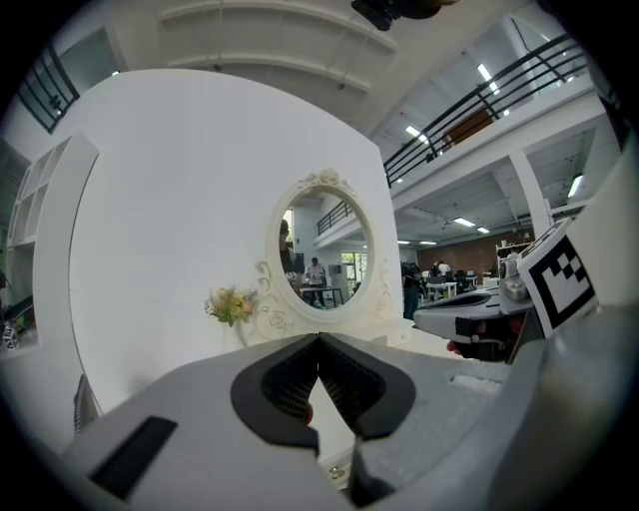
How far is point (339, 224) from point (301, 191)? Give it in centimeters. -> 24.8 centimeters
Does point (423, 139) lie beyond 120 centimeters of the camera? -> Yes
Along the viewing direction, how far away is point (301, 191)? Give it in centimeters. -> 63.7 centimeters
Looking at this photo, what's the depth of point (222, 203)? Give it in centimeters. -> 52.9 centimeters
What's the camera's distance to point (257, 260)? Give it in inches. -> 21.7 inches
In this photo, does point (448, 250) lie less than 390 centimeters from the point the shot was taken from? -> No
